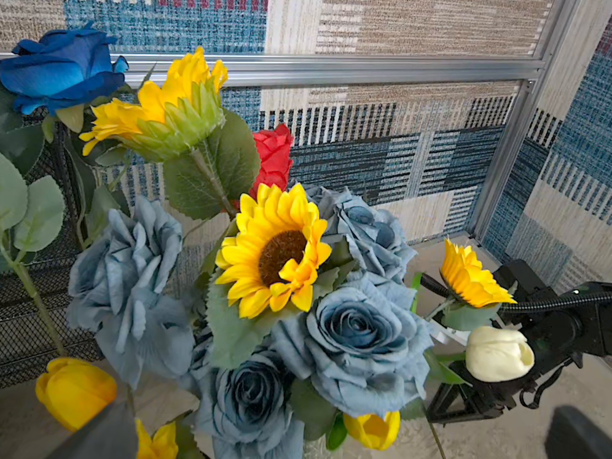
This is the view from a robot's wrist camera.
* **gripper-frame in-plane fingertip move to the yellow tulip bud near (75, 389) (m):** 0.164 to the left and 0.119 down
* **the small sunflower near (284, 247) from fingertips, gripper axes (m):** 0.042 to the left, 0.051 down and 0.144 forward
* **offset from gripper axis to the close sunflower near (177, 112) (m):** 0.096 to the left and 0.023 up
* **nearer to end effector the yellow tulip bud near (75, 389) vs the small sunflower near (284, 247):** small sunflower
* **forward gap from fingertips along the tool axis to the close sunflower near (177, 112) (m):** 0.158
